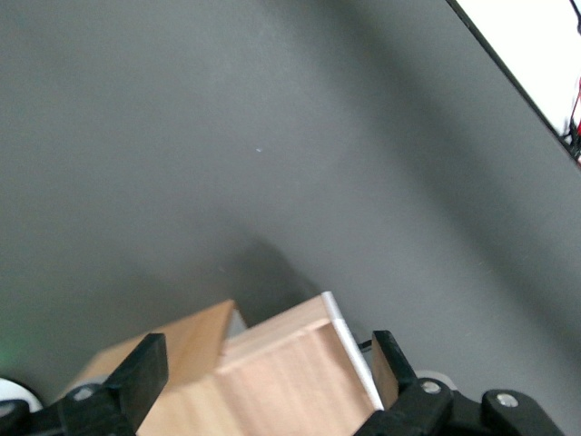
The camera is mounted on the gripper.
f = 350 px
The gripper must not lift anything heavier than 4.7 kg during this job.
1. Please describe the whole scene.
A wide, plain grey surface fills most of the view, with soft shadows across it. At the bottom there is a light wooden object between black gripper parts. A bright white area with some dark and red bits shows in the top right corner.
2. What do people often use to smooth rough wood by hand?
Sandpaper
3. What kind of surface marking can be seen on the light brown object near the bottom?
Wood grain
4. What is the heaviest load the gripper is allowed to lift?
The gripper may lift up to 4.7 kg.
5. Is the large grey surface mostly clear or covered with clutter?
Mostly clear
6. Are my finger tips less than 10 inches off from the box seen at 173,351?
nope
